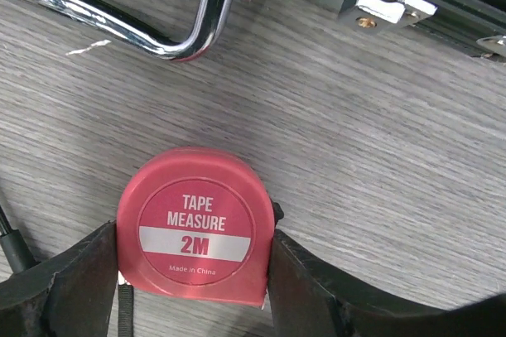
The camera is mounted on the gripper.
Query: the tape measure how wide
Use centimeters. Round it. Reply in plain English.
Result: Probably around 6 cm.
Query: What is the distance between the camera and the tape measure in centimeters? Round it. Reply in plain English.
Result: Roughly 13 cm.
